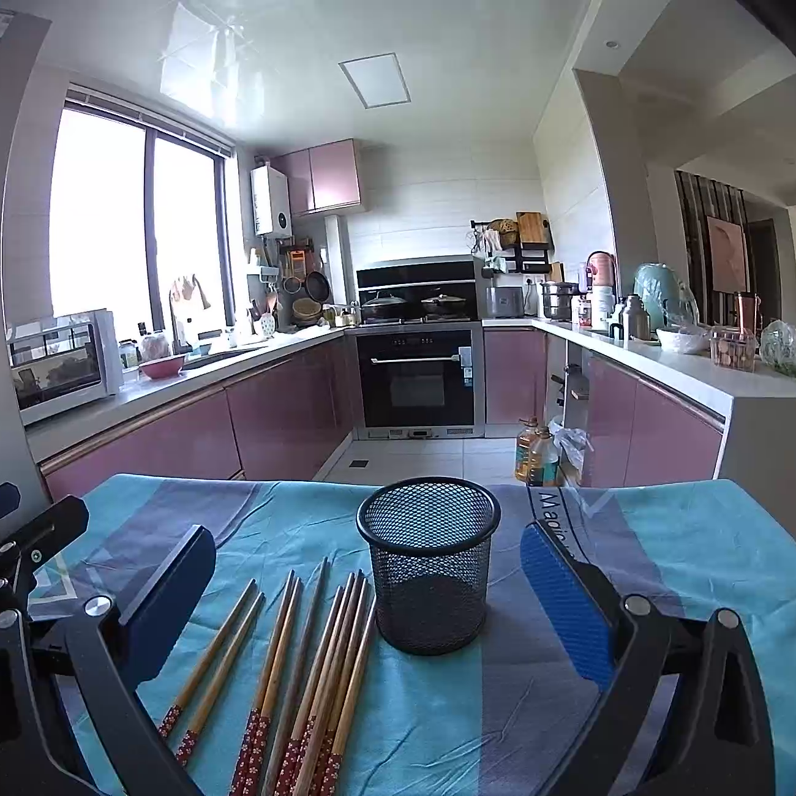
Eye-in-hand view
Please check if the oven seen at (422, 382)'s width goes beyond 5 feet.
Nope
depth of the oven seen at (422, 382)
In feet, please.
8.1
